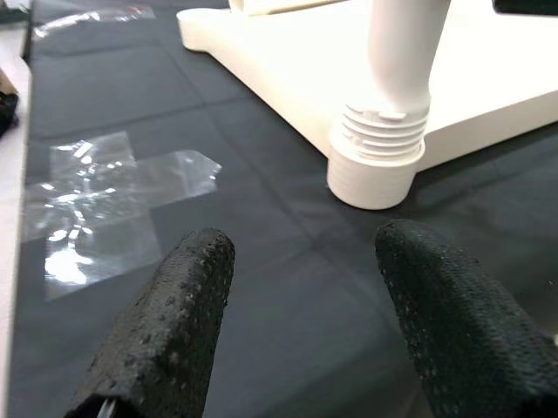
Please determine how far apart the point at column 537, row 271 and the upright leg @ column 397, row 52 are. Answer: Approx. 5.4 inches.
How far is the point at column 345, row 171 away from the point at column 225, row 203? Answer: Approx. 3.0 inches.
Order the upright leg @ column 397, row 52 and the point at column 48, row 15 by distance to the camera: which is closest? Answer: The upright leg @ column 397, row 52.
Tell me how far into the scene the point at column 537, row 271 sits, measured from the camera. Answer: Approx. 7.4 inches.
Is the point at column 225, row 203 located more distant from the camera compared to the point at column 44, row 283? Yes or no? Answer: Yes.
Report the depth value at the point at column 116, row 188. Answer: Approx. 9.0 inches.
